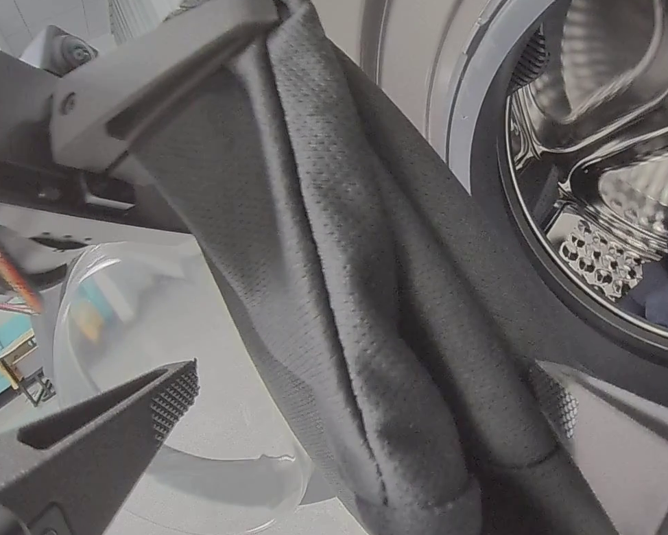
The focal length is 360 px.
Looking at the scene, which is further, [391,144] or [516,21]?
[516,21]

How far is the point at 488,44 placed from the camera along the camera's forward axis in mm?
139

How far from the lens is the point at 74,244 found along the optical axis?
4.42 inches

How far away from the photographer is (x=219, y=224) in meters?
0.086

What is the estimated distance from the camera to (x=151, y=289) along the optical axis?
0.965ft

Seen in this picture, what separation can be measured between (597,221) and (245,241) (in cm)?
52.1

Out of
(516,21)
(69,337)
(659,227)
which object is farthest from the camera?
(659,227)

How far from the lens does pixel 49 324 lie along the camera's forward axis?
0.320m

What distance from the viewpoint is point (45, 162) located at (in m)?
0.086

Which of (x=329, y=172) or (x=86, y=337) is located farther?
(x=86, y=337)

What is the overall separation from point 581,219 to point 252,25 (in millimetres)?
521

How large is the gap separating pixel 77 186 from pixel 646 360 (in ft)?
1.235

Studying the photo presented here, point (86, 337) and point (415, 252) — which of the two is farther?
point (86, 337)

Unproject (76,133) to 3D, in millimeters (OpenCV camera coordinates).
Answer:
(-71, -33, 80)

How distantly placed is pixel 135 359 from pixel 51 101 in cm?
30.7

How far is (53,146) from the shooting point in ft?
0.272

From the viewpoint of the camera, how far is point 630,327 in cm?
25.0

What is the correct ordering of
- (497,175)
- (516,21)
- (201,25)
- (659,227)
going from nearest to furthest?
(201,25) < (516,21) < (497,175) < (659,227)

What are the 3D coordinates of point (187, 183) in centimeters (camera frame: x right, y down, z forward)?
(-3.8, -2.0, 8.6)

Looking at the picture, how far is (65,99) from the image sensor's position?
81 mm

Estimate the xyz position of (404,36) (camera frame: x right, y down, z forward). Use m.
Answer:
(0.042, -0.136, 0.180)

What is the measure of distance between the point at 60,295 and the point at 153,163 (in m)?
0.302
